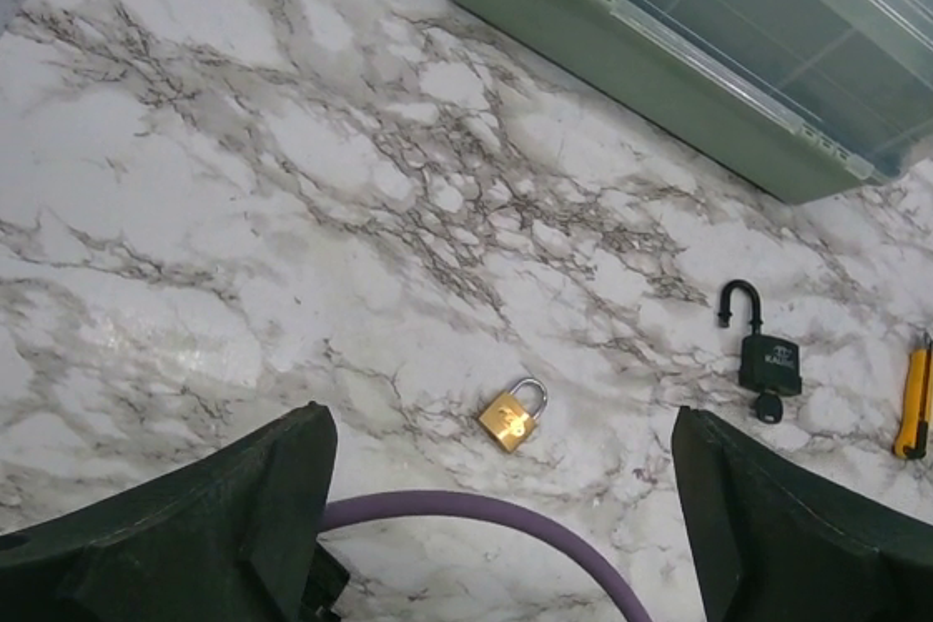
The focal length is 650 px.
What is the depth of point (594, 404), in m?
0.529
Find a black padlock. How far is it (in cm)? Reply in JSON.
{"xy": [769, 370], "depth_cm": 58.1}
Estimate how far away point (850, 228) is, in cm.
70.3
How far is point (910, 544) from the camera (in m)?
0.072
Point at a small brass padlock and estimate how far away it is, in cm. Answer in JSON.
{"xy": [503, 419], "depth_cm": 48.1}
